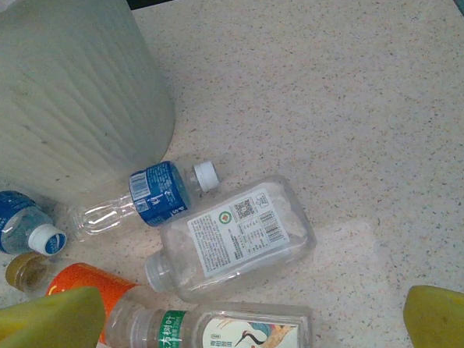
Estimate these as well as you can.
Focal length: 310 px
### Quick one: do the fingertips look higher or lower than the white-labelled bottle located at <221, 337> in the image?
higher

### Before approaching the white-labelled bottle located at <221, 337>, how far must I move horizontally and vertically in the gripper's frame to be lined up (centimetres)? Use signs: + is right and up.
-2.3, -14.5

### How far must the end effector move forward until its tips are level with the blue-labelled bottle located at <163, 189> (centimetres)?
20.8

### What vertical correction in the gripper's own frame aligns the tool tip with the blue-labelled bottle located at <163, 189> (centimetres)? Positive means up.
-6.5

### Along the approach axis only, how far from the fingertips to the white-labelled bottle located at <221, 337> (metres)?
0.100

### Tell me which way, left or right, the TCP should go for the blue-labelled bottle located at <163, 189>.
left

